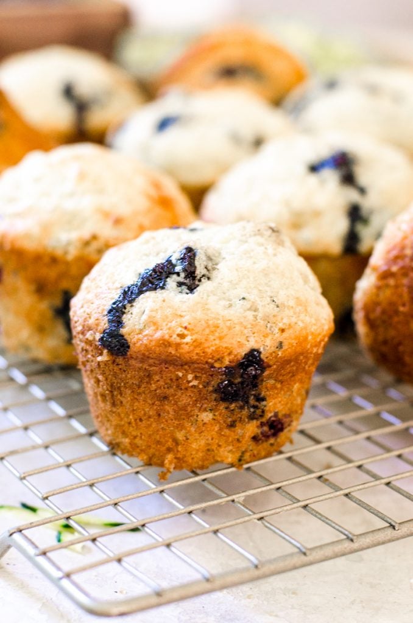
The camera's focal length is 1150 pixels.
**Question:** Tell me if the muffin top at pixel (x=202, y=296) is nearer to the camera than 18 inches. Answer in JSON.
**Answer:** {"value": true}

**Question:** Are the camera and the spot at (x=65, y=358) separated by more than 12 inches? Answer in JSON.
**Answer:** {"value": true}

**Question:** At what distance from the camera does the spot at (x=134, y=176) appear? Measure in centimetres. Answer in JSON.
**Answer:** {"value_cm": 38.3}

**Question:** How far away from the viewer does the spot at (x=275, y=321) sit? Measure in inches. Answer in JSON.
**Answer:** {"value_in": 11.9}

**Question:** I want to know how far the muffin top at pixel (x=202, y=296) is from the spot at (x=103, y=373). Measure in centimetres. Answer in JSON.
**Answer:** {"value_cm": 3.5}

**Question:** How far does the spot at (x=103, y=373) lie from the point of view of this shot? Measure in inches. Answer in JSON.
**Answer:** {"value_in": 12.3}

